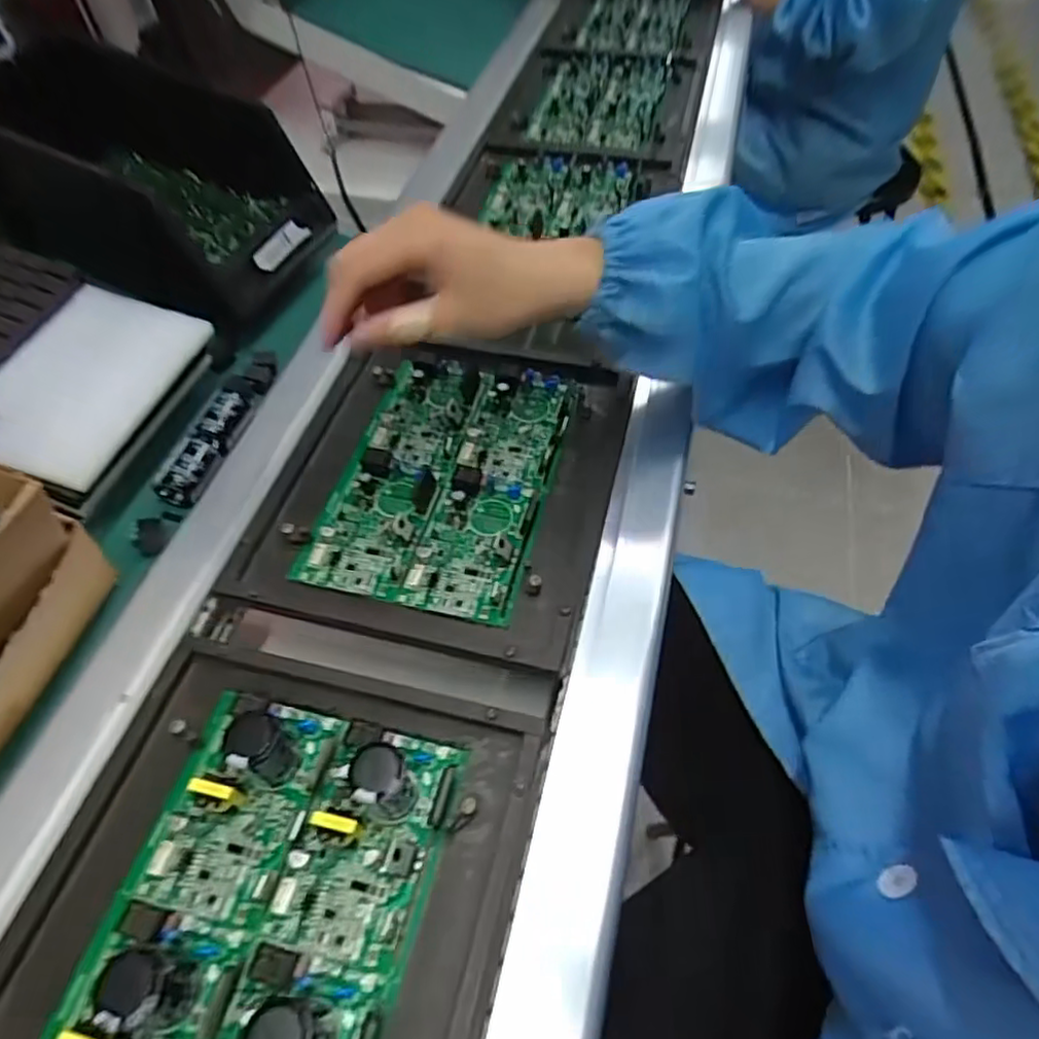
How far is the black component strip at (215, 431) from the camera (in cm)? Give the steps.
Edges: (269, 352), (166, 505)
Physical size: about 13.8 cm
Size in the image = sqrt((269 - 166)^2 + (505 - 352)^2) = 184 px
Focal length: about 680 px
Distance = focal length * physical size / size in the image = 680 * 13.8 / 184 = 51.0 cm
